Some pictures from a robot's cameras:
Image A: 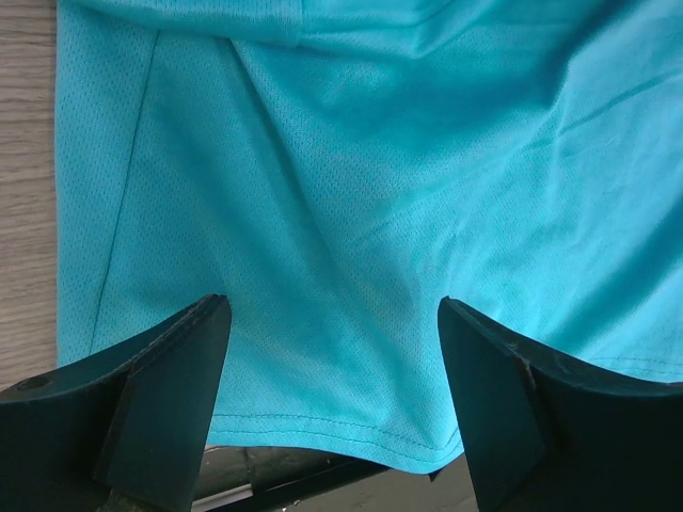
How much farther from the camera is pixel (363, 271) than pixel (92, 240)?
3.4 cm
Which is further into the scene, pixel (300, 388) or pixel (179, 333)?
pixel (300, 388)
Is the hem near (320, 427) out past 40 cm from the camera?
nope
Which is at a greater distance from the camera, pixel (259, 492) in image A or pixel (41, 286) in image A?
pixel (259, 492) in image A
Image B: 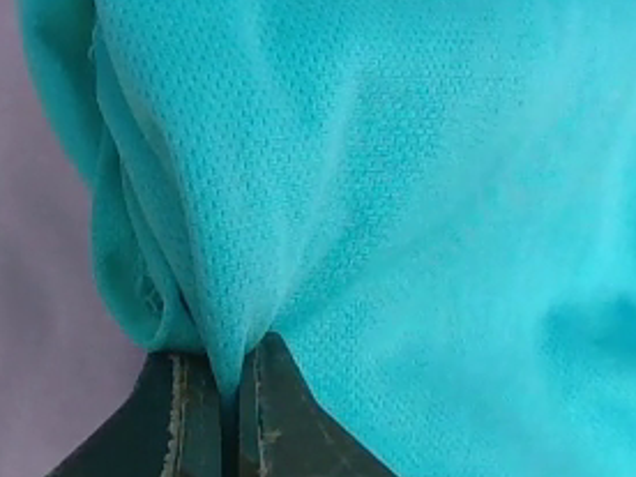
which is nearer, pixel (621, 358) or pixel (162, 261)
pixel (162, 261)
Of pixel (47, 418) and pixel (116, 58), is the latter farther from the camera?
nope
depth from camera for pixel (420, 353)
18.4 cm
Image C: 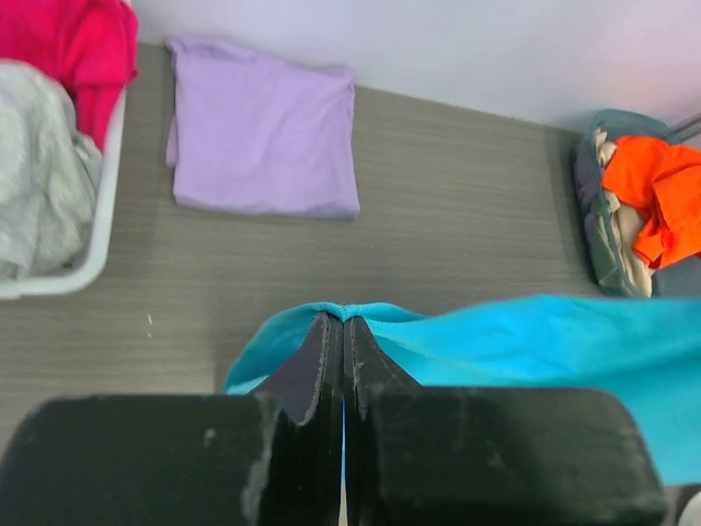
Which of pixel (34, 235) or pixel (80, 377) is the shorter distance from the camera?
pixel (34, 235)
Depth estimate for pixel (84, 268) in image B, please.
22.9 cm
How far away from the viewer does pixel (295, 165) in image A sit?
14.9 cm
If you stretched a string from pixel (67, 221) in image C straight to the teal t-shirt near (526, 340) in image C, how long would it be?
38.0 cm
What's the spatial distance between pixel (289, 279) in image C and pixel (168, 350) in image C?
16.2 cm
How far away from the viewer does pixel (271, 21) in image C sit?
53.8 cm
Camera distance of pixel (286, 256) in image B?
13.4 cm
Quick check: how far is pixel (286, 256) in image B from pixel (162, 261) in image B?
1.8 cm
